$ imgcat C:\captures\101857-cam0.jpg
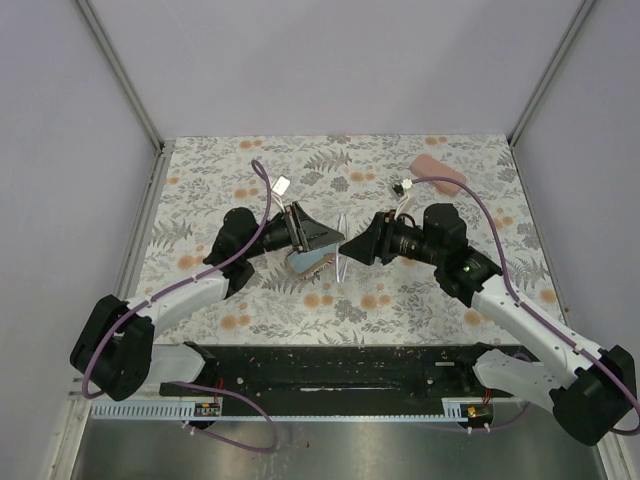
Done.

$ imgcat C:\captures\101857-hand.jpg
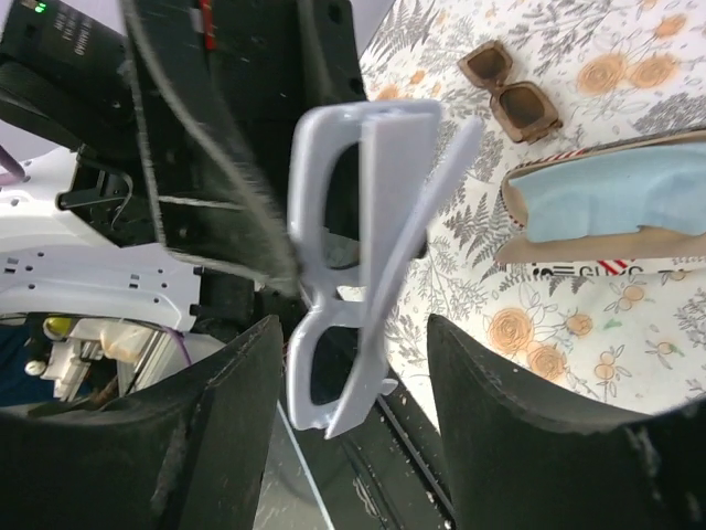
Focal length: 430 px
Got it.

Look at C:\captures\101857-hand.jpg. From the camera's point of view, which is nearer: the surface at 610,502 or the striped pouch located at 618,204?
surface at 610,502
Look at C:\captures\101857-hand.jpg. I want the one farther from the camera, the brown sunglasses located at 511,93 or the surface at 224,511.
brown sunglasses located at 511,93
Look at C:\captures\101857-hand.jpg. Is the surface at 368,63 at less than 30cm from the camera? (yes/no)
No.
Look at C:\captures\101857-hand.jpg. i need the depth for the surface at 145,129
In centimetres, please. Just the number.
16
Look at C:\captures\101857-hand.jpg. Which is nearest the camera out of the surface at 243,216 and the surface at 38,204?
surface at 243,216
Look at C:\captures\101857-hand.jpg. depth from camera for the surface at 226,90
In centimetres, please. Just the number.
18
